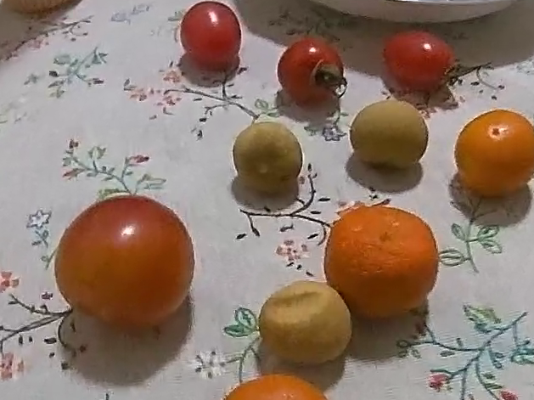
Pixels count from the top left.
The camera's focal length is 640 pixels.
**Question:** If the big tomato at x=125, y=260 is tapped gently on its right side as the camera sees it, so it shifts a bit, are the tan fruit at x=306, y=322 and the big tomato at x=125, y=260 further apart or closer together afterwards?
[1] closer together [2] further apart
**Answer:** 2

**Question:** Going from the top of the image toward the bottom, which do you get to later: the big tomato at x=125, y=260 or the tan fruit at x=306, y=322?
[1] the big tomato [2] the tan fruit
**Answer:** 2

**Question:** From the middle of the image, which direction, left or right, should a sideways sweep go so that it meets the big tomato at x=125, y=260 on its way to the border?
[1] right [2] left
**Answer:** 2

